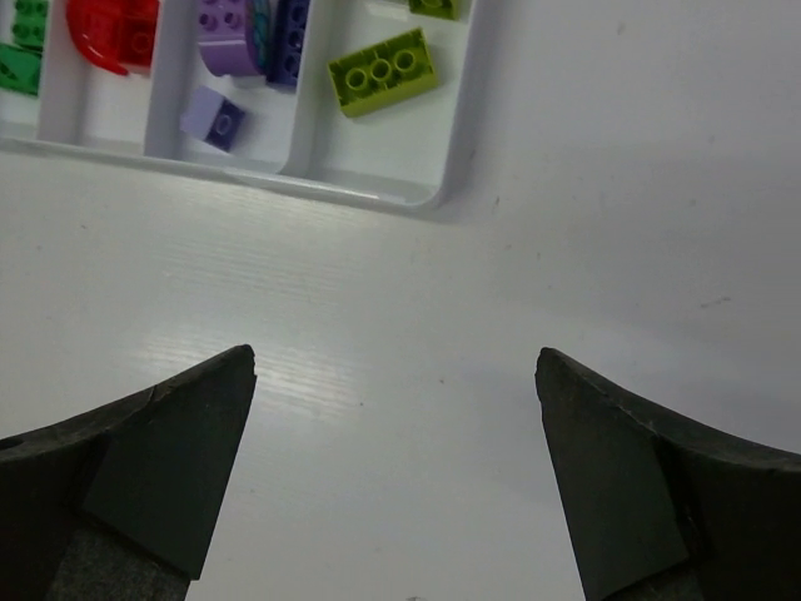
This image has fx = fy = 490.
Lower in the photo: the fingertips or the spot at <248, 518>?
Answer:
In the photo, the spot at <248, 518> appears lower than the fingertips.
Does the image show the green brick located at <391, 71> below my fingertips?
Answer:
No.
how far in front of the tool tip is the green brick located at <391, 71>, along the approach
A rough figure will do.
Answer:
About 9 inches along the axis.
